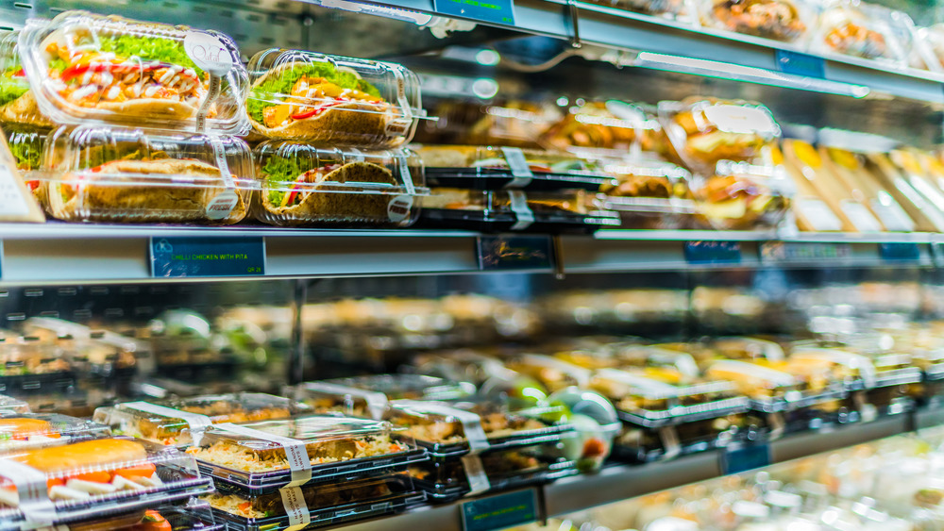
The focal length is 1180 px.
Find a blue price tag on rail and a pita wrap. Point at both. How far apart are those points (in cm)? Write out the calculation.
Blue price tag on rail: pixel (208, 257), depth ≈ 88.2 cm
Pita wrap: pixel (140, 194), depth ≈ 86.4 cm
Difference in the image plane ≈ 6.4 cm
Depth difference = 88.2 − 86.4 = 1.8 cm
Straight-line distance = √(difference in the image plane² + depth difference²) = √(6.4² + 1.8²) = 6.6 cm
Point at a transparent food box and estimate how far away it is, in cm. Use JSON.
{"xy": [302, 451], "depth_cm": 90.0}
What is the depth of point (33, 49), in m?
0.867
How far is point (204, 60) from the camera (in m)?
0.911
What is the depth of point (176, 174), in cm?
87.7
